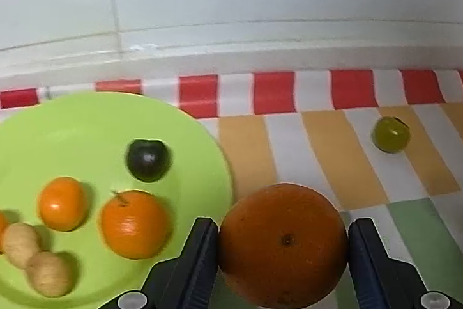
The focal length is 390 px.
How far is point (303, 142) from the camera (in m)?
0.30
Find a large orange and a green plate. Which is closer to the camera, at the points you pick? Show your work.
Large orange: at (281, 237), depth ≈ 10.4 cm
Green plate: at (80, 136), depth ≈ 27.4 cm
Compare the depths: 10.4 < 27.4
Closer: large orange
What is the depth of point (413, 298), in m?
0.08
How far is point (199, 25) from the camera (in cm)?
31.8
